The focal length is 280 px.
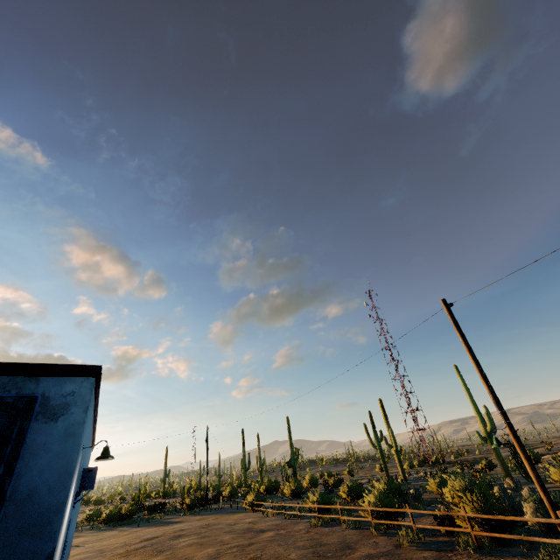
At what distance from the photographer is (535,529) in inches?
410

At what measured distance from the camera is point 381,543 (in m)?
10.8

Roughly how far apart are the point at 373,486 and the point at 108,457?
3590 centimetres

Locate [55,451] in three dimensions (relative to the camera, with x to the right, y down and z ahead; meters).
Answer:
(-4.31, 3.30, 5.37)

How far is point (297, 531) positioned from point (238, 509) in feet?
62.2

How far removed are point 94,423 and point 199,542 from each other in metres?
10.0

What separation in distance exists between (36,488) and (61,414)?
1.22m

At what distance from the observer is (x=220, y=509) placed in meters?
31.1

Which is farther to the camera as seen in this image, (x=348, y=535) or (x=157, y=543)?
(x=157, y=543)

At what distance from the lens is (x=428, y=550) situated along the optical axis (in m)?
9.28

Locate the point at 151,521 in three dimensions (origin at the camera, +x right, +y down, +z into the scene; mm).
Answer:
(-12955, 24450, 28297)

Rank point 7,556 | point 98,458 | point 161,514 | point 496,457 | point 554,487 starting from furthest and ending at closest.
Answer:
point 161,514 → point 496,457 → point 554,487 → point 98,458 → point 7,556

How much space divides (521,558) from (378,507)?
6.52m

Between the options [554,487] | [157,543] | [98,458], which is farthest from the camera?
[554,487]

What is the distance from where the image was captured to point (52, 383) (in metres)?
5.91

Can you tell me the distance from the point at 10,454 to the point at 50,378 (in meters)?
1.38

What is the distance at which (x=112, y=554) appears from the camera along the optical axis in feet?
50.0

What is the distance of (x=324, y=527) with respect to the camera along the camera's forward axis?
606 inches

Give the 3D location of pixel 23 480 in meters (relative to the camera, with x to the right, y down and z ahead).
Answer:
(-4.57, 3.57, 4.98)

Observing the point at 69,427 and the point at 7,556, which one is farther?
the point at 69,427

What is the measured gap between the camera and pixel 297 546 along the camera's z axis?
11.5 m

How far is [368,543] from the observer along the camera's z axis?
35.8 ft

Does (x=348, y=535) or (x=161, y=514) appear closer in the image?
(x=348, y=535)
